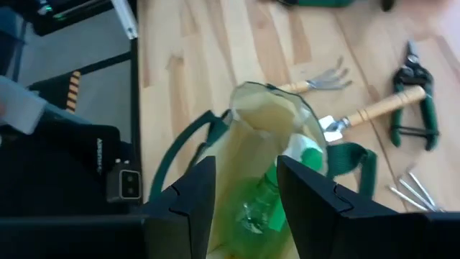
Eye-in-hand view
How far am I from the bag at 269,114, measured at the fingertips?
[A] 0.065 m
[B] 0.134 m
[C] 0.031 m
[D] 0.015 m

[B] 0.134 m

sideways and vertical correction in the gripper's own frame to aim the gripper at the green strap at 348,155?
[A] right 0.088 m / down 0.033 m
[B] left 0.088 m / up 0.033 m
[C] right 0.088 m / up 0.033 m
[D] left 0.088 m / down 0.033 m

[A] right 0.088 m / down 0.033 m

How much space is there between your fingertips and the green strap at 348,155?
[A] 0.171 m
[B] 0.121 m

[B] 0.121 m

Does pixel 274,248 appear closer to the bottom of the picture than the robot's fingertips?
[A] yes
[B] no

[A] yes

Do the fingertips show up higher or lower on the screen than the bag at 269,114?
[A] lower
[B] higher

[A] lower

